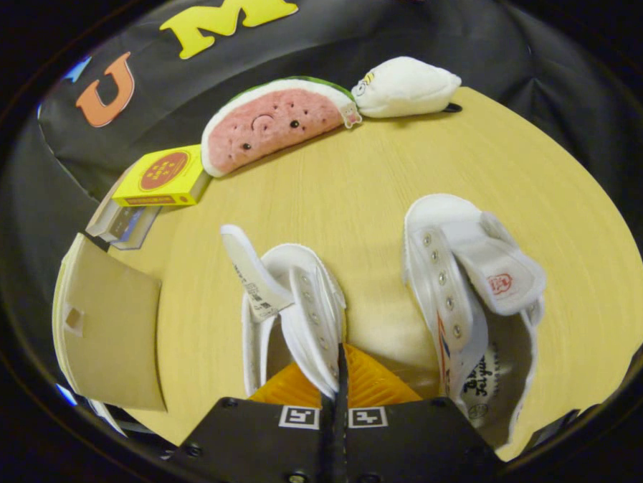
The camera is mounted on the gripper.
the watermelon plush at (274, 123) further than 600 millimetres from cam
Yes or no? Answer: no
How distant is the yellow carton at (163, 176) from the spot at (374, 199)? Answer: It comes to 450 millimetres.
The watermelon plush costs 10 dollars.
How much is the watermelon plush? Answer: The watermelon plush costs 10 dollars.
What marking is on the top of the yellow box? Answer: It has a round red design on it.
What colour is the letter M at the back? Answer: Yellow
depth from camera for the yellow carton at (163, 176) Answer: I'd say 401 millimetres.
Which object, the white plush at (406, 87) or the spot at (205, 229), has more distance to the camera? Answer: The spot at (205, 229), I'd say.
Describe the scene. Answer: A pair of white shoes sits on a light wooden table in front of a black gripper. Behind them are a watermelon plush, a white plush and some boxes. Black fabric with colourful letters hangs in the background.
